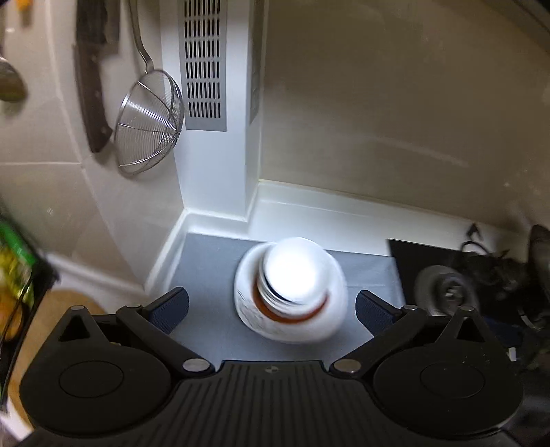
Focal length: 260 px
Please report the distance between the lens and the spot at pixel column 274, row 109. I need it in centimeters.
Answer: 51.9
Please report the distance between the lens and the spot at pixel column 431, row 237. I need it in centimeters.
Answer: 63.5
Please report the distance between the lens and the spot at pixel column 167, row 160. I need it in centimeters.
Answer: 44.8
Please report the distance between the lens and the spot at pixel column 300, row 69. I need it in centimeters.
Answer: 44.5
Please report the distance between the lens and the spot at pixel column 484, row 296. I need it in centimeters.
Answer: 49.8
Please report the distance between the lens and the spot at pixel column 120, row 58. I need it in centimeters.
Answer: 22.3
